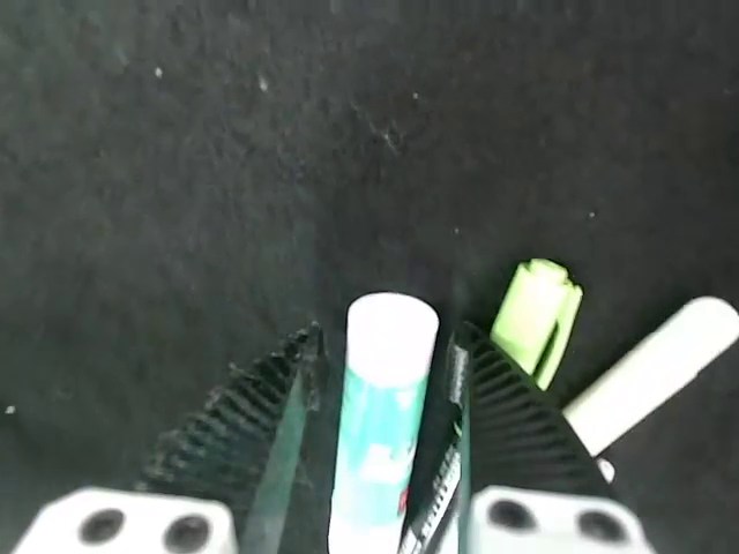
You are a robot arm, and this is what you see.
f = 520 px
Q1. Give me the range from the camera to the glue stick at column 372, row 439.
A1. Around 129 mm

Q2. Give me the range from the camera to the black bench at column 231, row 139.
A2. Around 107 mm

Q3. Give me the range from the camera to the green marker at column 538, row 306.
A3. Around 118 mm

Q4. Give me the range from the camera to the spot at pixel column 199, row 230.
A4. Around 118 mm

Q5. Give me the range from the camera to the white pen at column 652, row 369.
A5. Around 125 mm

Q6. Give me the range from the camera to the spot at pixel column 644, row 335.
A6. Around 126 mm

